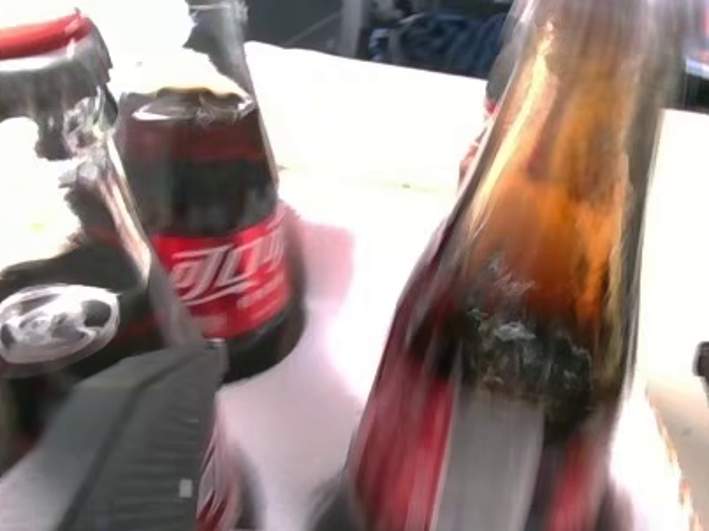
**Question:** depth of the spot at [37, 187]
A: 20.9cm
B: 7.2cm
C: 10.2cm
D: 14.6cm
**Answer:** C: 10.2cm

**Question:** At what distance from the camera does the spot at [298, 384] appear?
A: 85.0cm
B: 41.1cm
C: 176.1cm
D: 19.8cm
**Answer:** D: 19.8cm

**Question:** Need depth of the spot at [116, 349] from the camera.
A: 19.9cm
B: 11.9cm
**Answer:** B: 11.9cm

